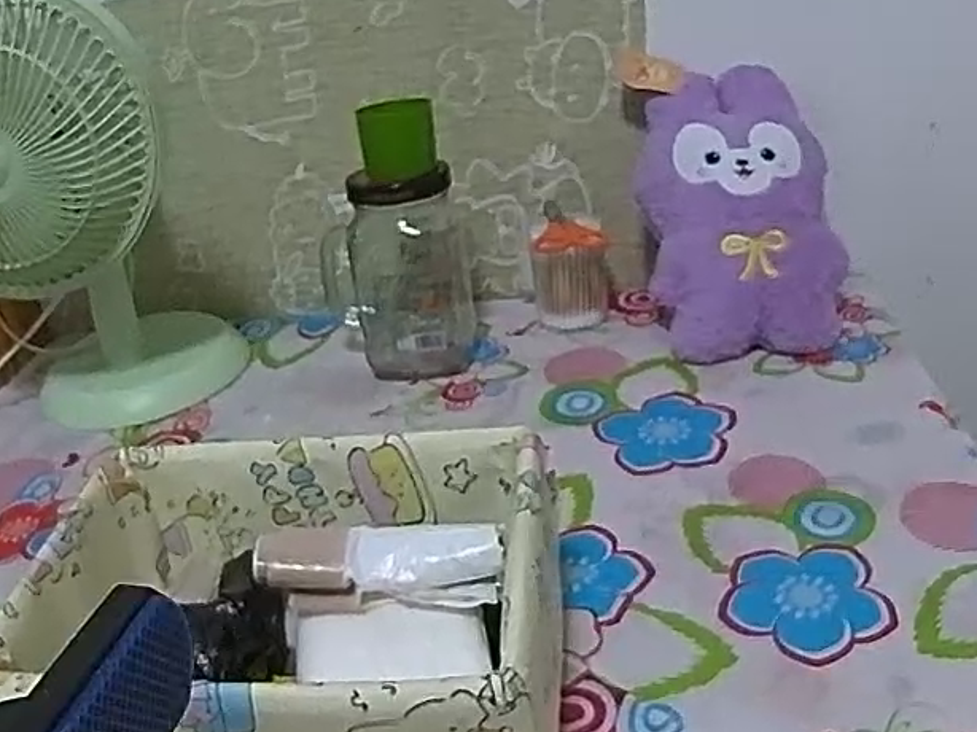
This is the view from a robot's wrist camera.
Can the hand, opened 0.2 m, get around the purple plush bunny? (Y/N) Y.
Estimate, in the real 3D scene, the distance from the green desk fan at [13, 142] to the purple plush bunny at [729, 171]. 0.474 m.
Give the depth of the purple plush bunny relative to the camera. 0.673 m.
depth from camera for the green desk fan 0.515 m.
